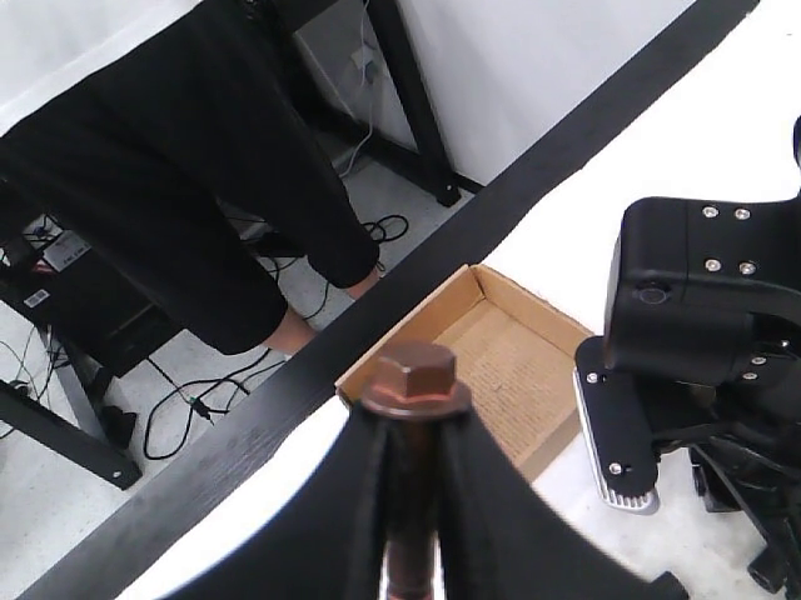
If you stretched a string from the cardboard box @ (x=513, y=343) straight to the rusty bolt @ (x=413, y=386), how long would it be? Answer in a sentence.
The vector from the cardboard box @ (x=513, y=343) to the rusty bolt @ (x=413, y=386) has a length of 0.414 metres.
The rusty bolt @ (x=413, y=386): how wide? Answer in a sentence.
The breadth of the rusty bolt @ (x=413, y=386) is about 0.015 metres.
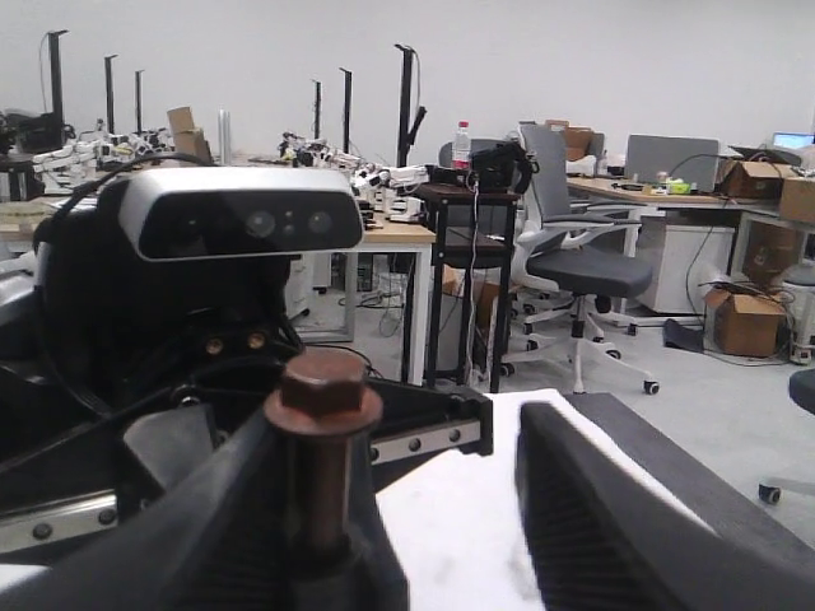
If you stretched a string from the box @ (x=745, y=321) straight to the rust-coloured bolt @ (x=321, y=404), how long would it be? Answer in a sentence.
The vector from the box @ (x=745, y=321) to the rust-coloured bolt @ (x=321, y=404) has a length of 3.539 metres.
The box @ (x=745, y=321): how wide? Answer in a sentence.
The breadth of the box @ (x=745, y=321) is about 0.349 metres.
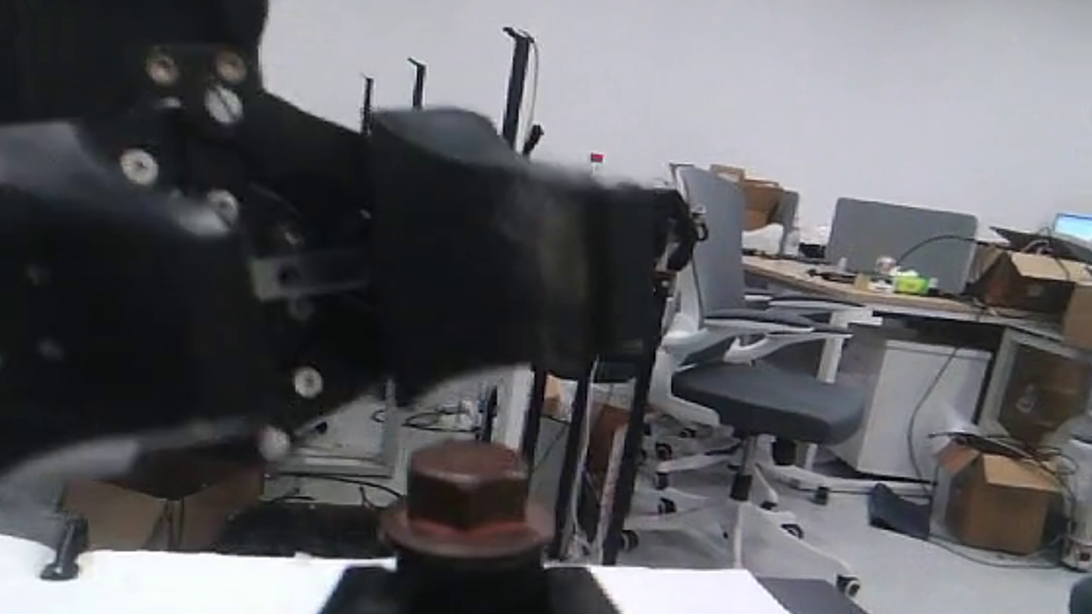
If you stretched a string from the bolt @ (x=137, y=163) straight to the box @ (x=995, y=499), how long would it be? Answer in a sentence.
The vector from the bolt @ (x=137, y=163) to the box @ (x=995, y=499) has a length of 3.530 metres.
